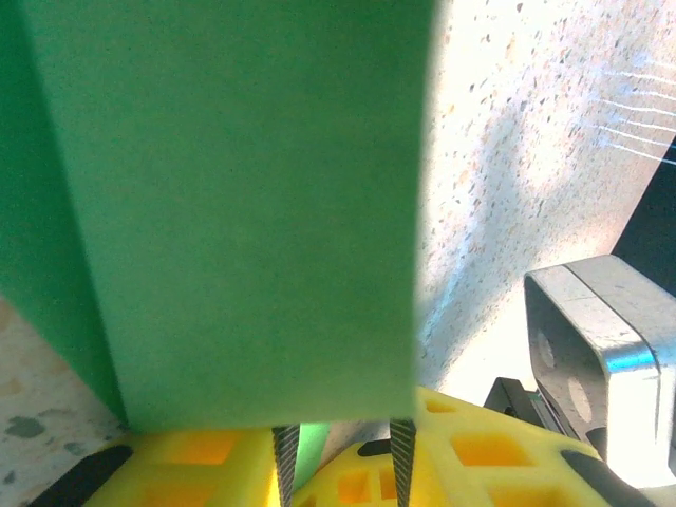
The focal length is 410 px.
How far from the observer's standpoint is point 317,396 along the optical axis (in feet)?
0.201

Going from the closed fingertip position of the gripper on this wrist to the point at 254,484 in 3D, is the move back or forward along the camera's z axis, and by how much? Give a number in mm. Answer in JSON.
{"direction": "back", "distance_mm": 35}

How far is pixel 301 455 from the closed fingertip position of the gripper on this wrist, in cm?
3.4

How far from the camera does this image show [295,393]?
0.199 ft

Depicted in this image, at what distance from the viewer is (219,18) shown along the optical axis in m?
0.042

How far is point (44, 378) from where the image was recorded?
0.053 m

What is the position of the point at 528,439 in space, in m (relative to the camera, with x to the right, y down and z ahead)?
(0.030, 0.030, 0.065)

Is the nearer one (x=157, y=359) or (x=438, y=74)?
(x=157, y=359)

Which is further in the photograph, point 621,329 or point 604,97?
point 604,97

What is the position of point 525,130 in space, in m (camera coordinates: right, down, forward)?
(0.061, -0.040, 0.133)

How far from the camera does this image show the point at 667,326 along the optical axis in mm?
81

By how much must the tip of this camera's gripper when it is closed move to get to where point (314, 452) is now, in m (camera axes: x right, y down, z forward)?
(-0.008, 0.025, 0.028)

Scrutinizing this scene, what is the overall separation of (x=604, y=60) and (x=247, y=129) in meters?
0.175

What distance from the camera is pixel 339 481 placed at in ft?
0.414

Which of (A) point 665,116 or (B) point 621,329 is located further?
(A) point 665,116

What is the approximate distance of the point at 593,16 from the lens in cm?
13.3

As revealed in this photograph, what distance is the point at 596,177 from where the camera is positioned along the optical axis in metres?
0.244

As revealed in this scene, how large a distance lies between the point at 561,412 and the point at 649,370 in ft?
0.162

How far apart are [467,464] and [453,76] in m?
0.077

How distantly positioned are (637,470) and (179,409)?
0.295 ft

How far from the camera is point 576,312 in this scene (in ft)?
0.300

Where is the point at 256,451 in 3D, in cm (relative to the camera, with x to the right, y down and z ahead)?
(-1.3, 3.1, 6.3)

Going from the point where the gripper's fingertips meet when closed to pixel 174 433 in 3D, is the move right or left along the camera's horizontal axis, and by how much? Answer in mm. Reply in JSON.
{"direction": "left", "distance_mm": 28}

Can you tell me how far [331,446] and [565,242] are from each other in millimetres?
212

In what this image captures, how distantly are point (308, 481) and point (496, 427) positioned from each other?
0.260ft

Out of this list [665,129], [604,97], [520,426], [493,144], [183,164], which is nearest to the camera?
[183,164]

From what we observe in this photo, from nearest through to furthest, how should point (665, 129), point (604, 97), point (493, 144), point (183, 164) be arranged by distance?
1. point (183, 164)
2. point (493, 144)
3. point (604, 97)
4. point (665, 129)
